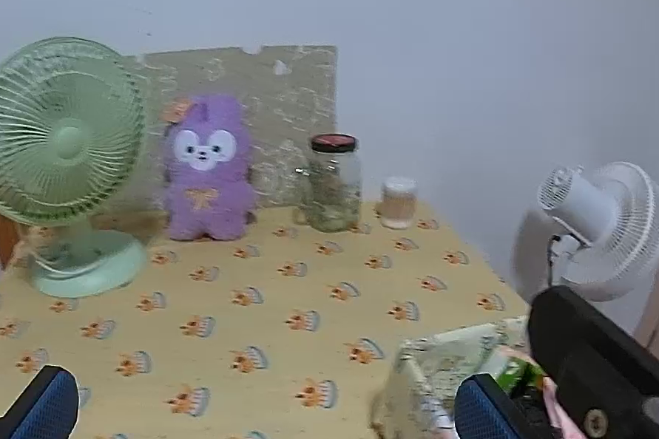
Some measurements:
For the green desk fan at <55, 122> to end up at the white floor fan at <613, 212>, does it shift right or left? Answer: Right
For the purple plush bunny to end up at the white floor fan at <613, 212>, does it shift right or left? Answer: Right
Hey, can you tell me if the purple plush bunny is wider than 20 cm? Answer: No
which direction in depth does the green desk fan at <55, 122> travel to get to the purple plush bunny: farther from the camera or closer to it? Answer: Farther
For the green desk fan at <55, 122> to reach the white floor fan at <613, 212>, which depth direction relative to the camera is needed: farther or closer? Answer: Farther
